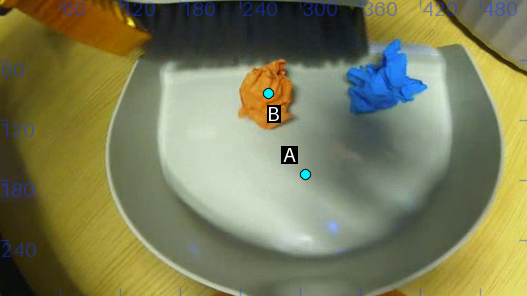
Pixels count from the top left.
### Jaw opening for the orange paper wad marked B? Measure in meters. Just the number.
0.034

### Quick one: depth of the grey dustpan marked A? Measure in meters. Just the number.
0.179

